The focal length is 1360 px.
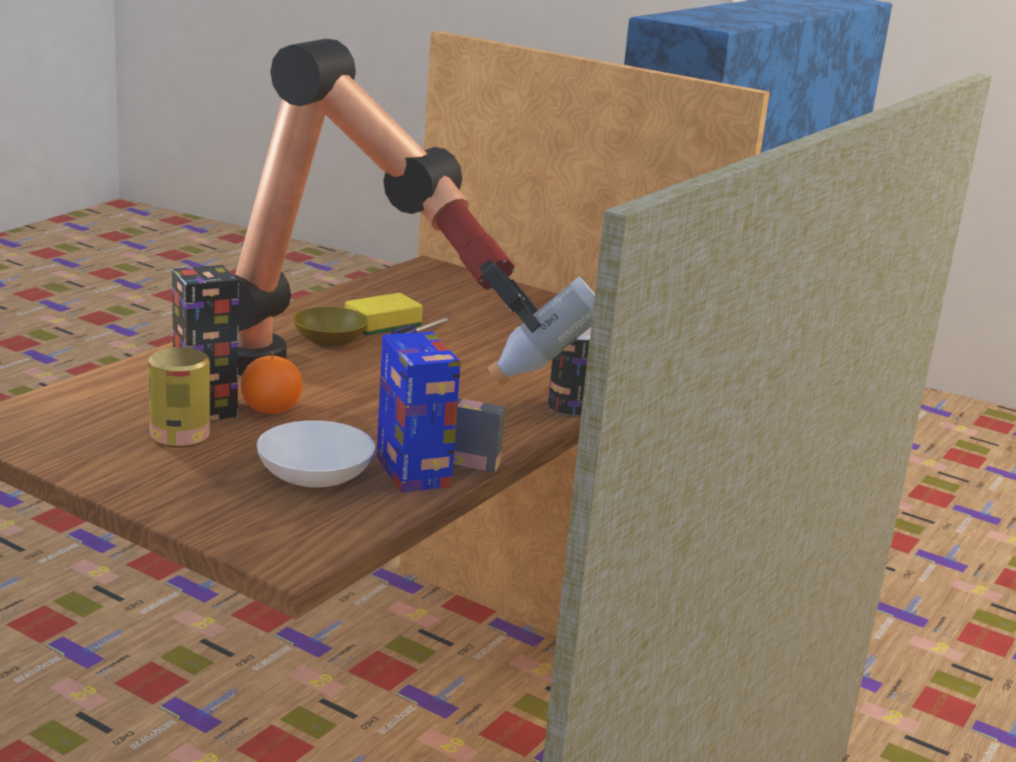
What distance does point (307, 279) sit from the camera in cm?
443.8

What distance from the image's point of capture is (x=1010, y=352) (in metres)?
3.86

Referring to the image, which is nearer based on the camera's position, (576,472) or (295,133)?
(576,472)

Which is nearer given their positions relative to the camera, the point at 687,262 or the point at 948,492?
the point at 687,262

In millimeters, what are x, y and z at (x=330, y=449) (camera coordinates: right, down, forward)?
(-223, 86, 1718)

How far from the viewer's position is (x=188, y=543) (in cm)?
149.9

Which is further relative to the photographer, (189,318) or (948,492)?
(948,492)

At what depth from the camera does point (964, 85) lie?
71.15 inches

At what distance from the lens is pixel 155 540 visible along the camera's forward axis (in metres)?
1.52

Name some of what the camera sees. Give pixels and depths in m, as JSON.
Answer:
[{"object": "bowl", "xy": [330, 324], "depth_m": 2.130}]

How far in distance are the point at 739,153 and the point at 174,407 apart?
97.3cm

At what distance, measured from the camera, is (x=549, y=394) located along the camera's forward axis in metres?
1.92

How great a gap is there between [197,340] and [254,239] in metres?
0.20

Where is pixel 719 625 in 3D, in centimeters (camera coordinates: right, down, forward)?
(24.0, 27.8, 155.4)

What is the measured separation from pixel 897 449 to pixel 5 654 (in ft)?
5.15

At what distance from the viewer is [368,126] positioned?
1.80 metres

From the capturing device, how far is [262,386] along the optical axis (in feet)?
5.86

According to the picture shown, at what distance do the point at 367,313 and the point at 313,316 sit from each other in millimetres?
84
